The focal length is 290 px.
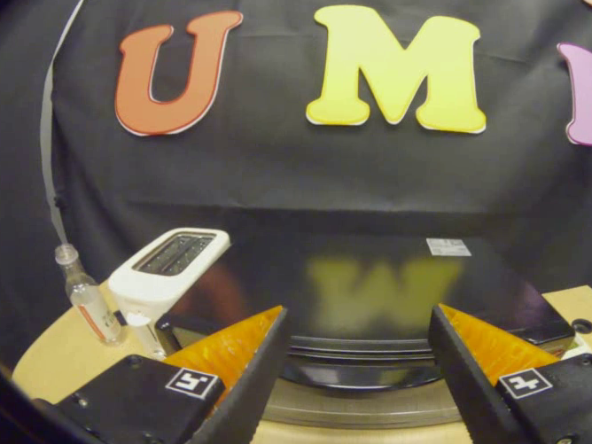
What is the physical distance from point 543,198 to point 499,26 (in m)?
0.479

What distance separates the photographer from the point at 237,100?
51.8 cm

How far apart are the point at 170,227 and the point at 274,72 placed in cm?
43.9

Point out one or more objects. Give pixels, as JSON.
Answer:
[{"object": "silvery band", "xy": [364, 412]}, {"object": "black toaster oven", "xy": [355, 281]}, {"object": "white pop-up toaster", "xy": [165, 276]}, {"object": "small clear bottle", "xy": [88, 303]}]

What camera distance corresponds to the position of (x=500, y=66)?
0.392 meters

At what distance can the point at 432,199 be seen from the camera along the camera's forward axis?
1.664 feet

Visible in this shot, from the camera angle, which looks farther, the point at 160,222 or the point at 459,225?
the point at 160,222

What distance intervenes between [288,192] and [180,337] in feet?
1.315

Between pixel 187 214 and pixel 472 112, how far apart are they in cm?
64.4

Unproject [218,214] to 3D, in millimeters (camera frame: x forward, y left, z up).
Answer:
(591, 166, 15)

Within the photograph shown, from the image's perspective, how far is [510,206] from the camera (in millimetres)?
475

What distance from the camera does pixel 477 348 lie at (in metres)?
0.088

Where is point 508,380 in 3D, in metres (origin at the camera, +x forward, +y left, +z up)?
(0.057, -0.060, -0.061)

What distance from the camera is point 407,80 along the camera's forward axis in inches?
17.77

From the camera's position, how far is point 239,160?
55.4 cm

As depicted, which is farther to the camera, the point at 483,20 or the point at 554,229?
the point at 554,229

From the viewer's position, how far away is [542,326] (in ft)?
0.489
